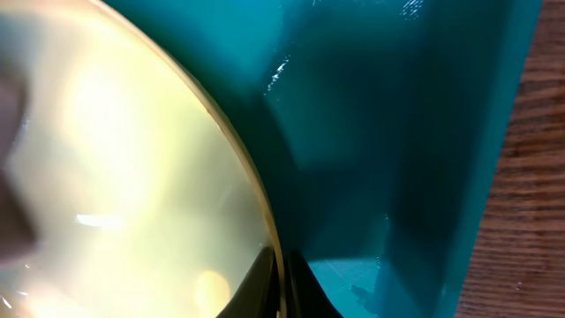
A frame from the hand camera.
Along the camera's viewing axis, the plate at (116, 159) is 4 inches out.
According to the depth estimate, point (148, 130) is 4 inches from the camera.
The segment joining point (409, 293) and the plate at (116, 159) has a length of 4 inches.
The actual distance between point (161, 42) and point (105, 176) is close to 2 inches.
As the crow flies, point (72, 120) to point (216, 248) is 3 inches.
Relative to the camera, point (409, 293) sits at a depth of 4 inches.
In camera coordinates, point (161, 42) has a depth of 3 inches.
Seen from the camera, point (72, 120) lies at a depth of 4 inches.
